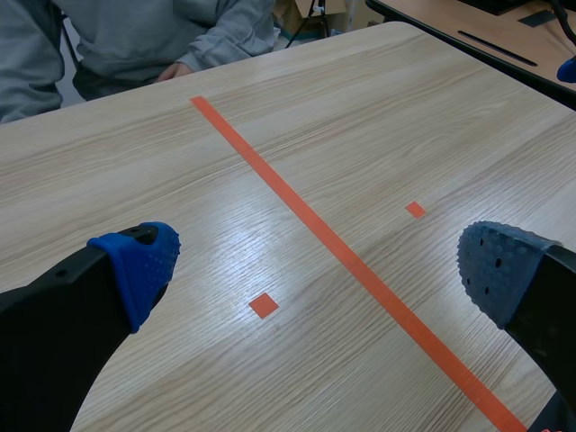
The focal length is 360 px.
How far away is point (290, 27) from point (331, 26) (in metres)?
0.241

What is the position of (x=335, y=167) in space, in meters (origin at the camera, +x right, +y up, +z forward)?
(0.055, 0.069, 0.440)

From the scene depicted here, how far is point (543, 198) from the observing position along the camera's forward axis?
17.45 inches

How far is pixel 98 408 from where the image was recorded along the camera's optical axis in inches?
10.24

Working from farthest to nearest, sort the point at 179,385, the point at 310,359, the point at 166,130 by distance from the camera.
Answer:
the point at 166,130
the point at 310,359
the point at 179,385

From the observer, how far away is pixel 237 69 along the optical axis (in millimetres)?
552

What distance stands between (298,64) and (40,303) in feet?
1.931

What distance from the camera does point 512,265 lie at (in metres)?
0.089

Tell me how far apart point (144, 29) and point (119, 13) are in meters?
0.043

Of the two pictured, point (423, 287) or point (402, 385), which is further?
point (423, 287)

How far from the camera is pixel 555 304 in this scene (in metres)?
0.080

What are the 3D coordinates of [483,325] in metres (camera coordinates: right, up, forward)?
(0.181, -0.096, 0.331)

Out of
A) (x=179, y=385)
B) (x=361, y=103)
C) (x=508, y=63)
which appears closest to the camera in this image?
(x=179, y=385)

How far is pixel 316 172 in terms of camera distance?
17.01 inches

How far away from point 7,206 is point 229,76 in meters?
0.339

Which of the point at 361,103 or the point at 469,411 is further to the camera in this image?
the point at 361,103

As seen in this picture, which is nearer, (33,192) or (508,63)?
(33,192)

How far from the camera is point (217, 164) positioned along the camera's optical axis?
1.392 ft

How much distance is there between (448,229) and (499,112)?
0.921 feet

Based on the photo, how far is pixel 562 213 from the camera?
43.1 centimetres

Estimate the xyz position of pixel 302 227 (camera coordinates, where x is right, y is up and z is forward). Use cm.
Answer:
(1.2, -0.4, 38.0)

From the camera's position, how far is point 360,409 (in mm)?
277

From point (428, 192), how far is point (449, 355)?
0.198 m
